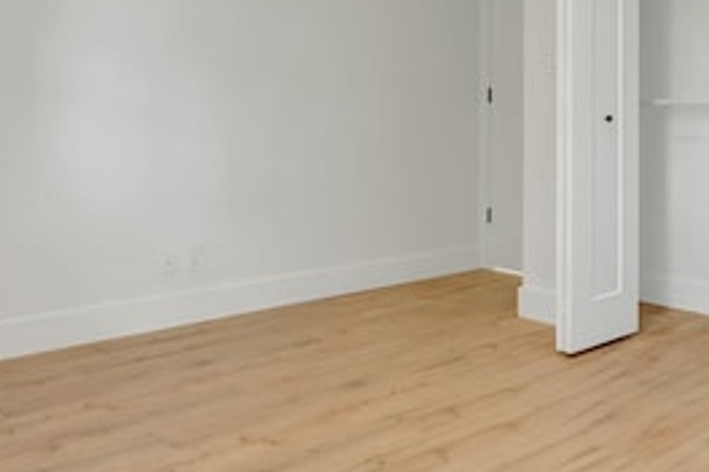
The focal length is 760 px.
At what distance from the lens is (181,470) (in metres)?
2.49

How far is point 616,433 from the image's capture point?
2.59 metres

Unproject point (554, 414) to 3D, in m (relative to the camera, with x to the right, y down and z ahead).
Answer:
(0.72, 0.61, 2.77)

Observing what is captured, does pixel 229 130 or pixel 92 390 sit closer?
pixel 92 390

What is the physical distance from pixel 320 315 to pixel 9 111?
5.96ft

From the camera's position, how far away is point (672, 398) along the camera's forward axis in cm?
287

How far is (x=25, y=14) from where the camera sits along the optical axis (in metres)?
3.47

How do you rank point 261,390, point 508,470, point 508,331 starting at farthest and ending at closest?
point 508,331 → point 261,390 → point 508,470

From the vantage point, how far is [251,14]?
4147mm

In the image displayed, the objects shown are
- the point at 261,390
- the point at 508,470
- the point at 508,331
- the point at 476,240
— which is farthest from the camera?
the point at 476,240

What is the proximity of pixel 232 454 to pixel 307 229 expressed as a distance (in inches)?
82.3

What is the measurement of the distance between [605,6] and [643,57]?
0.88 metres

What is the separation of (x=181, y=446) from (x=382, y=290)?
7.41 ft

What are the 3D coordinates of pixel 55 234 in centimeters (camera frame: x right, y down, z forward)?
(-135, -4, 370)

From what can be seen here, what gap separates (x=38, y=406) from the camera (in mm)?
3062

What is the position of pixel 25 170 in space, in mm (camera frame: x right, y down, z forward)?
(-1451, -321, 3575)

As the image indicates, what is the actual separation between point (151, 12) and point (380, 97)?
4.97 ft

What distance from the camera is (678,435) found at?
2.55 m

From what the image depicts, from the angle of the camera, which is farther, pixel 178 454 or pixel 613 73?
pixel 613 73

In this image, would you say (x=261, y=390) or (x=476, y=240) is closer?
(x=261, y=390)

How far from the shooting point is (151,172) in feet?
12.9

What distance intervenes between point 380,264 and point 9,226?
2.12m

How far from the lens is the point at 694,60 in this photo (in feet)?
12.6
